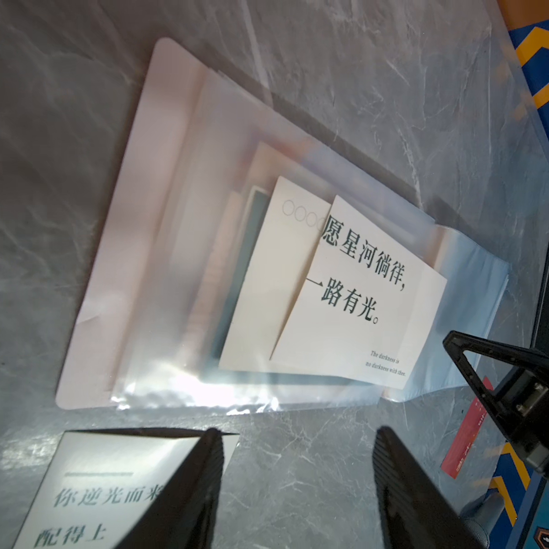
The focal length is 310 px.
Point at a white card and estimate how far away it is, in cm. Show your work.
Location: (367, 305)
Edge pixels: (337, 375), (392, 238)
Size in the image = √((392 - 337)² + (375 - 238)²) = 148 px
True size ≈ 9.5 cm
Depth = focal length · true size / size in the image = 310 · 9.5 / 148 = 19.9 cm
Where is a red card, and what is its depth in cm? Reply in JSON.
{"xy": [470, 426], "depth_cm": 47.6}
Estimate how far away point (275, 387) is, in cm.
18.2
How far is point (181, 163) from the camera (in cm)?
13.2
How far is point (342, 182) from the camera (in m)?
0.191
